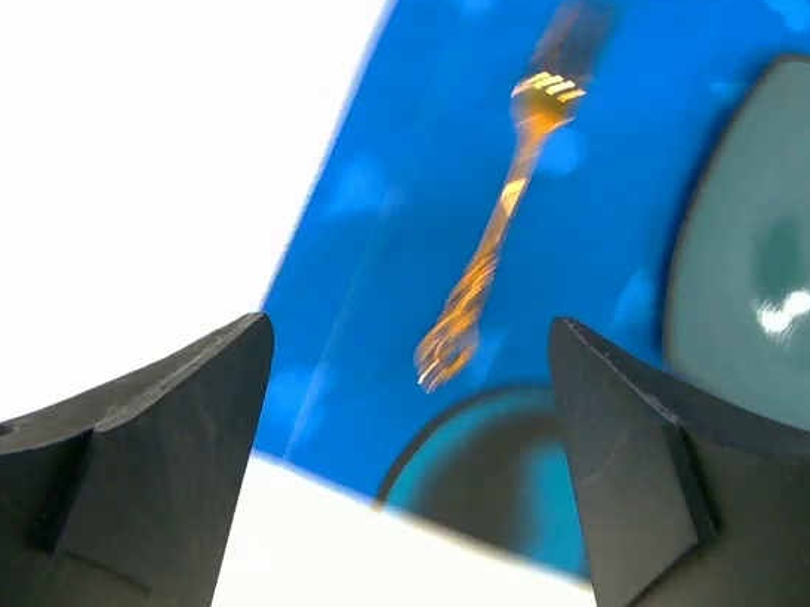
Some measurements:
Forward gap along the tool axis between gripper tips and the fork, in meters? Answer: 0.12
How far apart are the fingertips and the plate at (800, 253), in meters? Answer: 0.25
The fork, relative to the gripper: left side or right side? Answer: right
